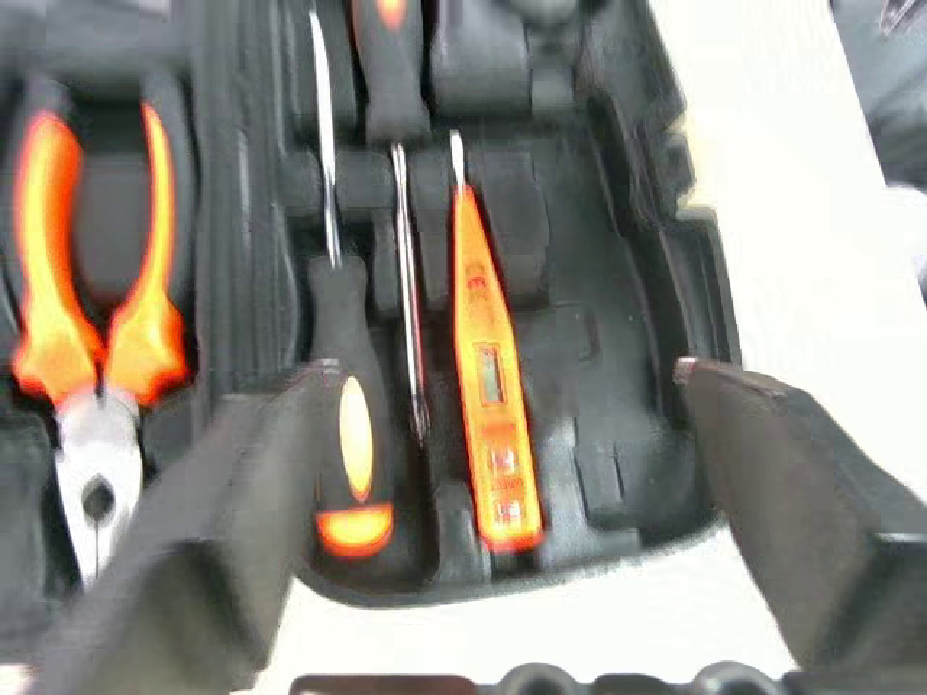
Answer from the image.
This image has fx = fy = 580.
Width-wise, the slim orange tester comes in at 1.7 centimetres.
